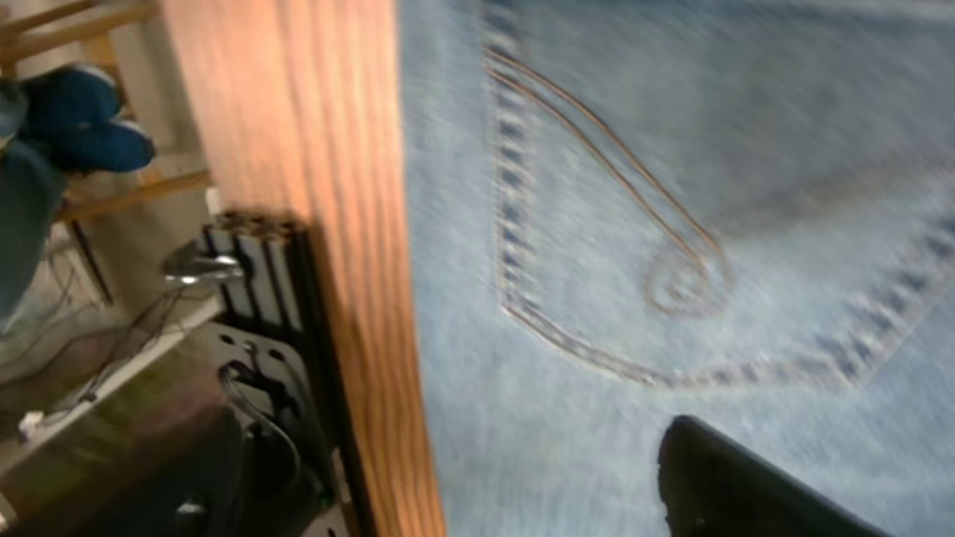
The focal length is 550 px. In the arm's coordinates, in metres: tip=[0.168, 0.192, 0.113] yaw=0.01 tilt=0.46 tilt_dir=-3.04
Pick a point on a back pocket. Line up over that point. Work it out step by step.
Back pocket: pixel (744, 80)
Going straight down, the gripper lands at: (608, 191)
Offset right in the image ≈ 0.033 m
Offset up in the image ≈ 0.043 m
Image right, in the arm's axes = (cos(yaw), sin(yaw)) = (cos(0.01), sin(0.01)) = (1.000, 0.010)
Image up, in the arm's axes = (-sin(yaw), cos(yaw)) = (-0.010, 1.000)
Move = offset right × image right + offset up × image up = 0.033 × (1.000, 0.010) + 0.043 × (-0.010, 1.000) = (0.033, 0.043) m
Goal = tip + move = (0.168, 0.192) + (0.033, 0.043) = (0.201, 0.235) m
Distance to move = √(0.033² + 0.043²) = 0.054 m
Lined up to begin with (within 0.02 m)? 0.054 ≥ 0.02, so no
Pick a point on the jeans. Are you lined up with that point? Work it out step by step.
Jeans: pixel (698, 112)
Going straight down, the gripper lands at: (608, 191)
Offset right in the image ≈ 0.023 m
Offset up in the image ≈ 0.032 m
Image right, in the arm's axes = (cos(yaw), sin(yaw)) = (cos(0.01), sin(0.01)) = (1.000, 0.010)
Image up, in the arm's axes = (-sin(yaw), cos(yaw)) = (-0.010, 1.000)
Move = offset right × image right + offset up × image up = 0.023 × (1.000, 0.010) + 0.032 × (-0.010, 1.000) = (0.023, 0.032) m
Goal = tip + move = (0.168, 0.192) + (0.023, 0.032) = (0.191, 0.224) m
Distance to move = √(0.023² + 0.032²) = 0.039 m
Lined up (within 0.02 m)? 0.039 ≥ 0.02, so no
